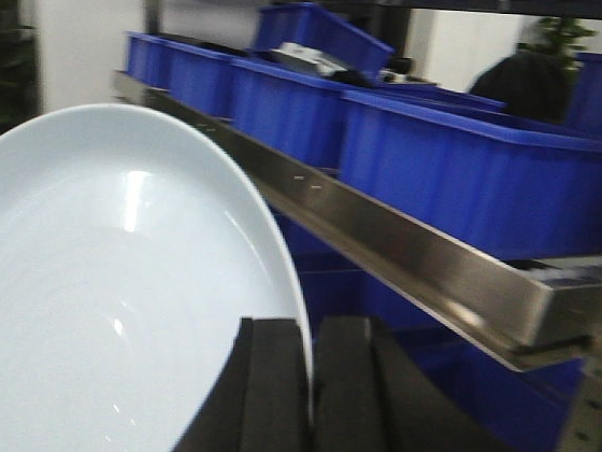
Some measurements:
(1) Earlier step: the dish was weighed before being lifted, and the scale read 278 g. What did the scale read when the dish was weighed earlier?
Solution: The scale read 278 g.
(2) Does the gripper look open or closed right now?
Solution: Closed on the rim
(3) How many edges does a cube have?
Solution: A cube has 12 edges.
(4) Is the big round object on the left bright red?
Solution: No, the big round object on the left is white.
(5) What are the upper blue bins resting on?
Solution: The upper blue bins are sitting on a shiny metal rack.
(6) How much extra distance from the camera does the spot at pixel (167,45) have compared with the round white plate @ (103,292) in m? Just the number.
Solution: 1.301
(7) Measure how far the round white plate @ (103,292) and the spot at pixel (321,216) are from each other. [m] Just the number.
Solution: 0.747
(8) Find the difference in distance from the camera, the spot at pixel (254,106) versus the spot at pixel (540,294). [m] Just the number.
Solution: 0.570
